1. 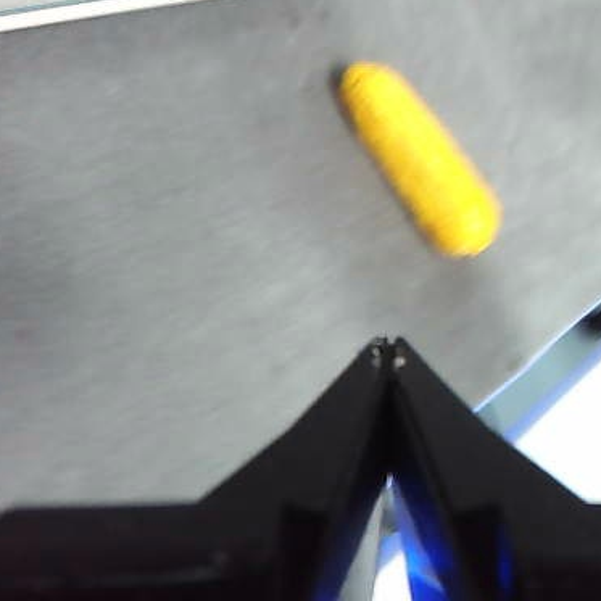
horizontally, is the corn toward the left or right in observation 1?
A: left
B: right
B
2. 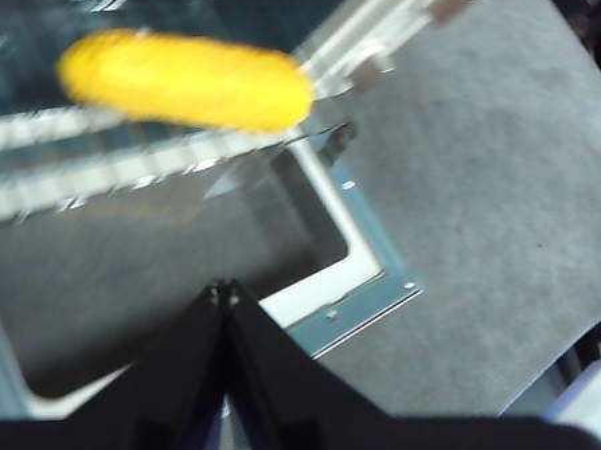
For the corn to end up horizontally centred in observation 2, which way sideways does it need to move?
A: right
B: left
A
